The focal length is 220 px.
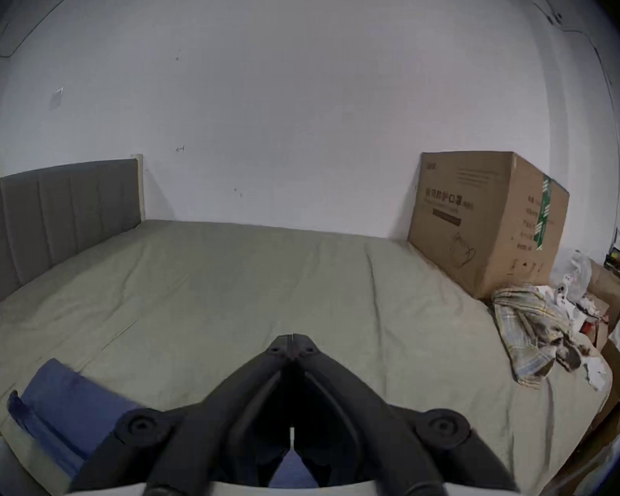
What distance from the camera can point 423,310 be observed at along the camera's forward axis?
513 mm

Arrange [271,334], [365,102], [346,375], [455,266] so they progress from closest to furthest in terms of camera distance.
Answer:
[346,375]
[271,334]
[455,266]
[365,102]

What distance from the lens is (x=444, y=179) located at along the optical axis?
2.702ft

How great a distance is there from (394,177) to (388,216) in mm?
208

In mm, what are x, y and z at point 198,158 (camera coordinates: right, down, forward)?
(-556, -454, 942)

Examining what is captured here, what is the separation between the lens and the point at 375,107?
90.9cm

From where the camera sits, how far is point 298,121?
92.1 cm

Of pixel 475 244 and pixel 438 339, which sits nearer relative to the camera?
pixel 438 339

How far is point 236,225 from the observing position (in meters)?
1.036

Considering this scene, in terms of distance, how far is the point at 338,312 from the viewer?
48.2 centimetres

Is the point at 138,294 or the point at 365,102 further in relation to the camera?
the point at 365,102

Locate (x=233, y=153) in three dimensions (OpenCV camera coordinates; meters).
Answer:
(-0.367, -0.459, 0.952)

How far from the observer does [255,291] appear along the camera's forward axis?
0.519 m

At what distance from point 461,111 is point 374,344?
1321 millimetres

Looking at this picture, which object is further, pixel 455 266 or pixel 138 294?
pixel 455 266

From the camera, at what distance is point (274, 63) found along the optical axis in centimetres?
79.9

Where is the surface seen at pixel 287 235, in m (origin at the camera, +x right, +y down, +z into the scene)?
(-0.099, -0.057, 0.971)

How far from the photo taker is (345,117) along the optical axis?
0.924m

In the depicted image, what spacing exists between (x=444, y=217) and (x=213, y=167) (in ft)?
3.612

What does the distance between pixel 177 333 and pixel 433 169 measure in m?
1.151

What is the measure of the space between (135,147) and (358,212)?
128.9 centimetres

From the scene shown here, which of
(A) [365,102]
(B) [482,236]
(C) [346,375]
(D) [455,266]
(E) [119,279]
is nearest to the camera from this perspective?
(C) [346,375]

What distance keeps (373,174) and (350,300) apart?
74.1 cm
